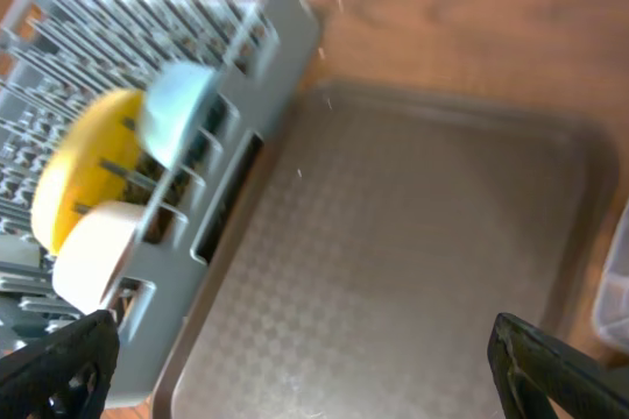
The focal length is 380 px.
Query: Quick check: fingertips to the yellow plate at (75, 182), along the approach axis, how far?
A. 242 mm B. 136 mm
Result: A
Query: Side of the yellow plate with respect to the end effector: left or right?
A. right B. left
Result: B
